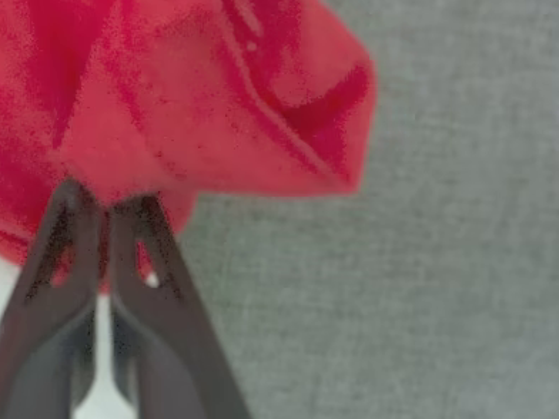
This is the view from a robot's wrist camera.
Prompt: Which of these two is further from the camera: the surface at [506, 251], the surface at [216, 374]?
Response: The surface at [506, 251]

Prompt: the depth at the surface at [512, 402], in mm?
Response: 183 millimeters

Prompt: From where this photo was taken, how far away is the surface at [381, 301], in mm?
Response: 165 millimeters

